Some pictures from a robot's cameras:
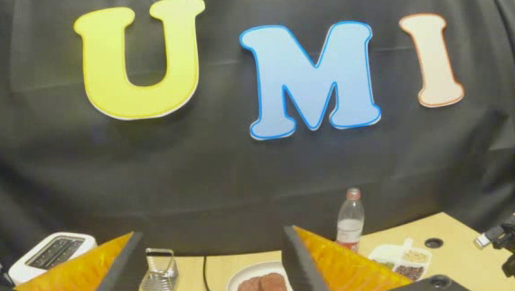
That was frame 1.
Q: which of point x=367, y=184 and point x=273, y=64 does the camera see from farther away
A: Point x=367, y=184.
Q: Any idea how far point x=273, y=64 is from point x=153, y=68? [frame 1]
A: Around 0.297 metres.
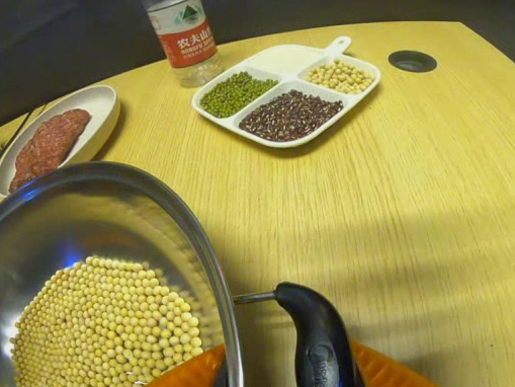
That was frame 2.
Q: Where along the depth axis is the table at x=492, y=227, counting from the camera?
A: Around 0.161 metres.
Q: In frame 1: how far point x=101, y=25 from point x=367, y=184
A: Around 0.867 metres.
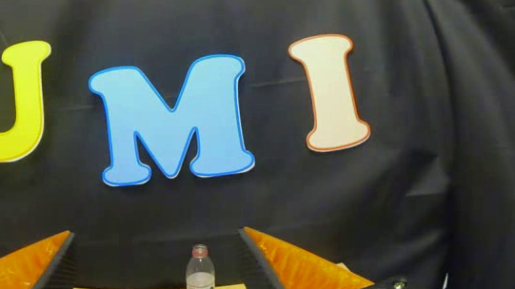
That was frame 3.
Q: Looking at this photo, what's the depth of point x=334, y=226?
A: Around 0.761 metres.
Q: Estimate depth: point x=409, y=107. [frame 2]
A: Around 0.250 metres.
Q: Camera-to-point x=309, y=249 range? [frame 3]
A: Around 0.762 metres.
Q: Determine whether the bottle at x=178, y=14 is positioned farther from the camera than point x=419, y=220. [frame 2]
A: Yes.
